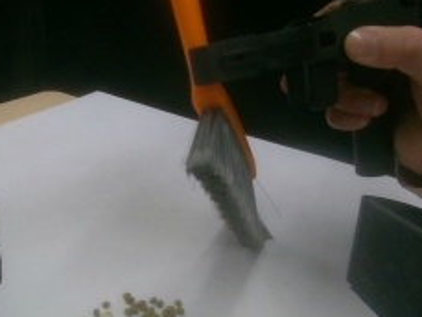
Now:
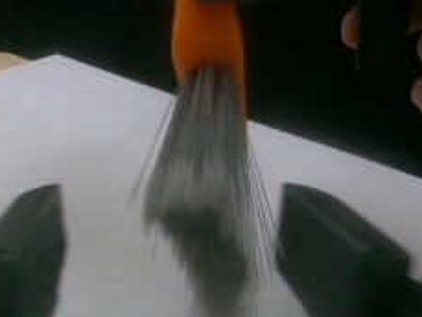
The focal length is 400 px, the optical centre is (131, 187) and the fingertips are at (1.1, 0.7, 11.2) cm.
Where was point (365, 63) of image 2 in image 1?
[293, 101]
